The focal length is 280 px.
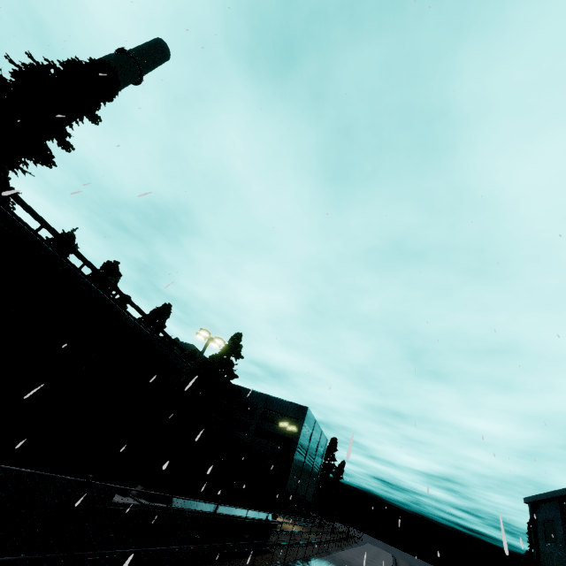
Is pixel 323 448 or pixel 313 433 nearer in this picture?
pixel 313 433

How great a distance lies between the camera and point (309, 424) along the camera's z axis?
52.2 metres

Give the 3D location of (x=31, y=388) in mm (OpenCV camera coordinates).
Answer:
(-4358, 1831, 4902)

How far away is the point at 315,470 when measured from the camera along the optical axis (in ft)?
197

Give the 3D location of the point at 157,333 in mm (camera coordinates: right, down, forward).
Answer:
(-15062, 6121, 34062)

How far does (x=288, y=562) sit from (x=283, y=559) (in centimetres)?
68

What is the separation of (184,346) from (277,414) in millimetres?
20477

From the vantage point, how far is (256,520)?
14.1 m

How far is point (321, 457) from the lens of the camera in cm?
6400

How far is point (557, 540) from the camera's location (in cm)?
3903

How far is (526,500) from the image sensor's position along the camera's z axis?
1841 inches

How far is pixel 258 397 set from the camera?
52.9 meters

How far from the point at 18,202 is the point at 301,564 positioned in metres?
22.2

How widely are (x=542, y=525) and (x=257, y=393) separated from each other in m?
48.3

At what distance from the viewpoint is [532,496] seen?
147 ft

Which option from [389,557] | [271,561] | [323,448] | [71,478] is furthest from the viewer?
[323,448]

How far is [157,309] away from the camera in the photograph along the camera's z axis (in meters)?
34.1

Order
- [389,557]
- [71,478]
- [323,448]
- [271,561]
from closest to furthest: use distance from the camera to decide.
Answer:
1. [71,478]
2. [271,561]
3. [389,557]
4. [323,448]

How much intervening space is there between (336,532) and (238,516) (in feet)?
175

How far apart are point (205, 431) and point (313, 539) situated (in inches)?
1150

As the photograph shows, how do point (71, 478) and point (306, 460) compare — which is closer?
point (71, 478)

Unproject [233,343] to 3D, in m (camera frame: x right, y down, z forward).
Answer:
(-5.30, 6.55, 30.58)

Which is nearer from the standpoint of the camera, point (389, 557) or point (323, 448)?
point (389, 557)
